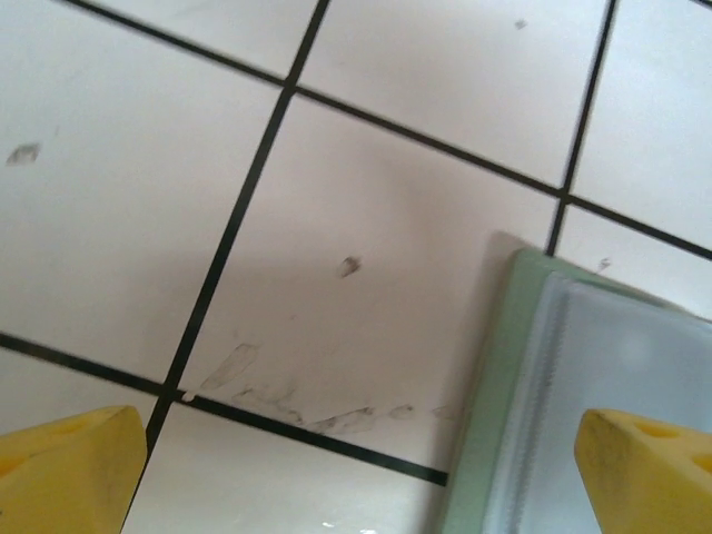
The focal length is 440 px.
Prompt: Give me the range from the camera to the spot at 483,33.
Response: 155 millimeters

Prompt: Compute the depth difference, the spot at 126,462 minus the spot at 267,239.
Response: -45 millimeters

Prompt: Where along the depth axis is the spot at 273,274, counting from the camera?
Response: 132 millimeters

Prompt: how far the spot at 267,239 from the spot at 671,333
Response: 140 millimeters

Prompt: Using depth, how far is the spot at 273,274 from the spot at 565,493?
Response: 109 millimeters

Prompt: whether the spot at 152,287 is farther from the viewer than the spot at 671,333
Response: No

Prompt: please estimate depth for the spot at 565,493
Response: 130 millimeters

